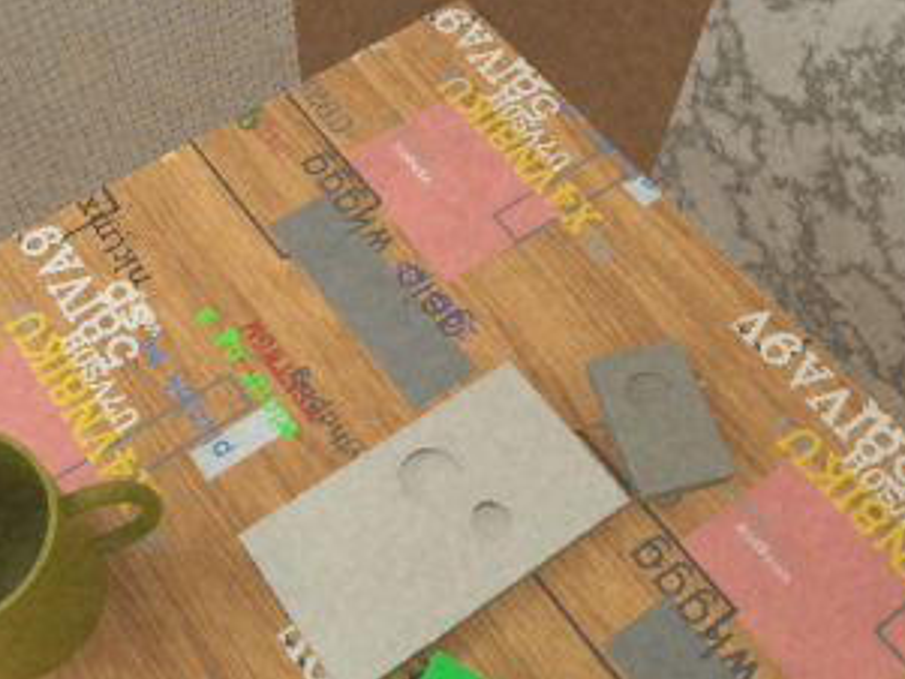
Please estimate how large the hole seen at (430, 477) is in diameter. 1.2 in
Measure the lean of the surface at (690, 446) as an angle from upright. 90°
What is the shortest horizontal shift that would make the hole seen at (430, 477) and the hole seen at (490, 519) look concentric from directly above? 1.4 in
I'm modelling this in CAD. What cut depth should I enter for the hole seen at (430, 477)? 0.2 in
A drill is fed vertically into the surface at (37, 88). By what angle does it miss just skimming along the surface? 0°
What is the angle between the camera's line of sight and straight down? 29°
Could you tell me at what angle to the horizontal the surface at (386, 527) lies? 0°
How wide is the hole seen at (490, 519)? 0.8 in
